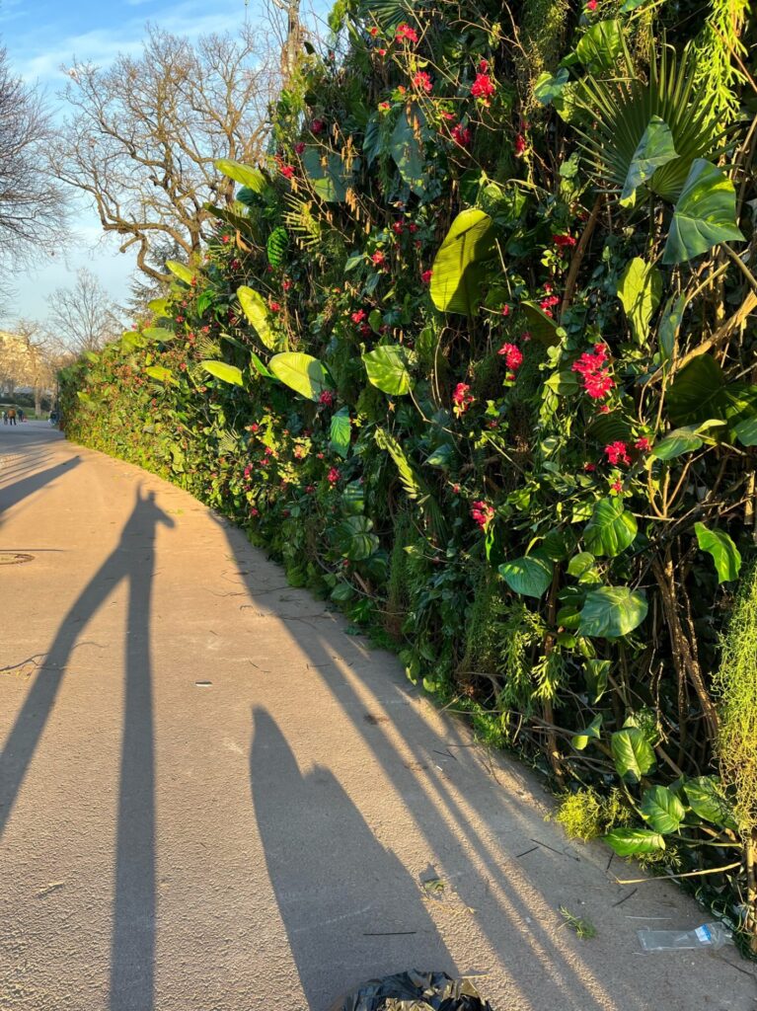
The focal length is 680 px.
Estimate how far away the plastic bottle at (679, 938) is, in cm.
229.9
